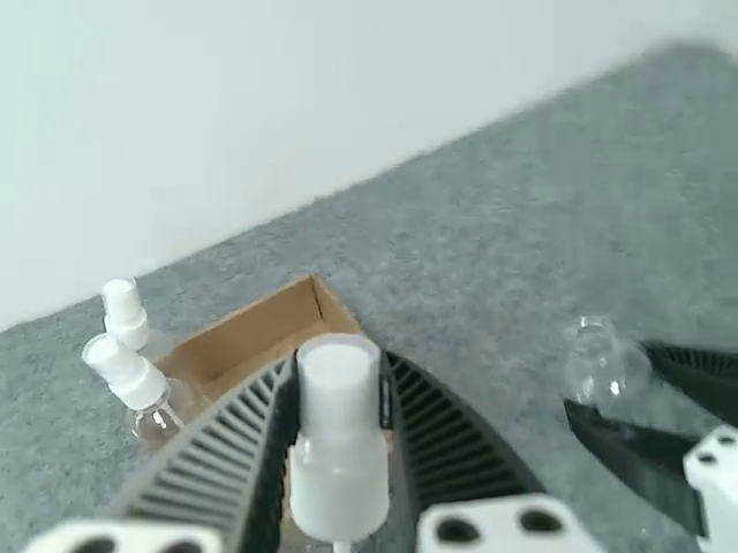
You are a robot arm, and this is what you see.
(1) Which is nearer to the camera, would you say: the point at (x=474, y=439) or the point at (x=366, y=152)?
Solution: point at (x=474, y=439)
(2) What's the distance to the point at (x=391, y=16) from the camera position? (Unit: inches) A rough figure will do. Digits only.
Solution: 18
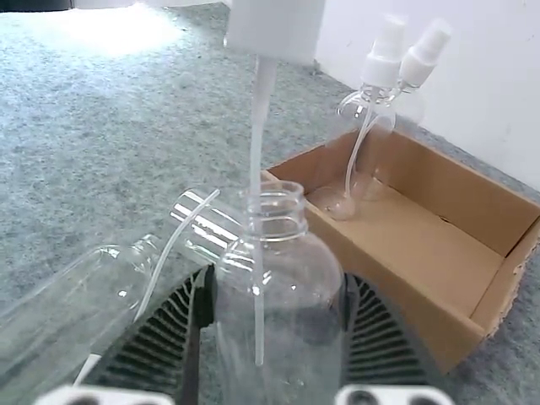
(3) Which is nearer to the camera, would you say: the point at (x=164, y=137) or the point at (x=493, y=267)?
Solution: point at (x=493, y=267)
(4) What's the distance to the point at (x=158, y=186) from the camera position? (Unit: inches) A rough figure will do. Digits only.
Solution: 12
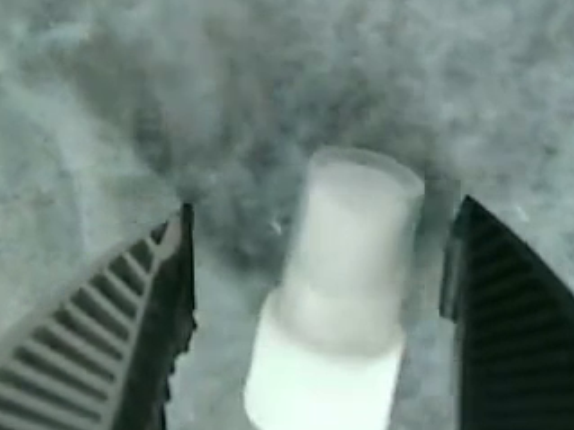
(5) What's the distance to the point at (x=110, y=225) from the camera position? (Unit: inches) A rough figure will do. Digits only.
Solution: 6
